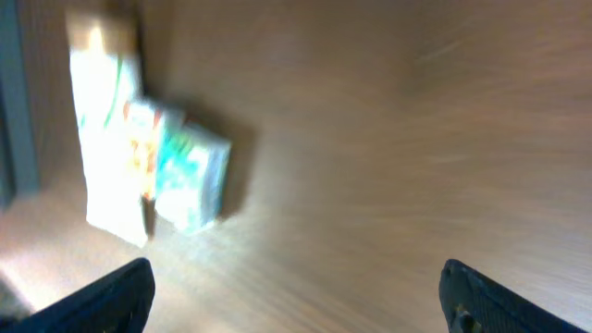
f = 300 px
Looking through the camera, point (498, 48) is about 13.5 centimeters away.
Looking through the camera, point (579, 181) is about 12.9 centimeters away.
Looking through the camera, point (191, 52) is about 23.5 centimeters away.
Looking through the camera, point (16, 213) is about 55.5 centimeters away.
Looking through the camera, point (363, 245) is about 18.9 centimeters away.
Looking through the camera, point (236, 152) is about 23.1 centimeters away.
